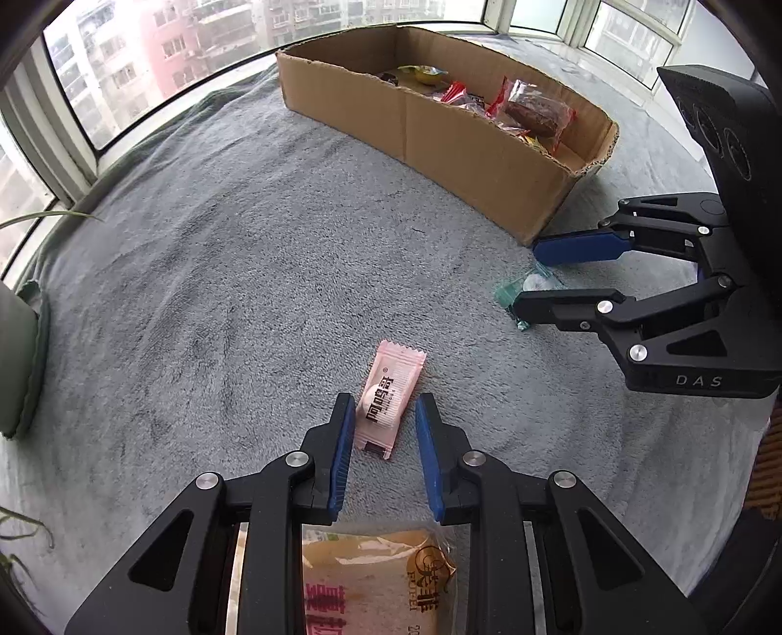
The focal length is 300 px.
Query: Coming at the pink packet at 397,365 from the side opposite the small green packet at 538,279: is that the right or left in the camera image?
Result: Left
Query: Viewing this image upside down (turned, not mirrored), which side of the small green packet at 538,279 is the pink packet at 397,365 on, left or right?
Result: Right
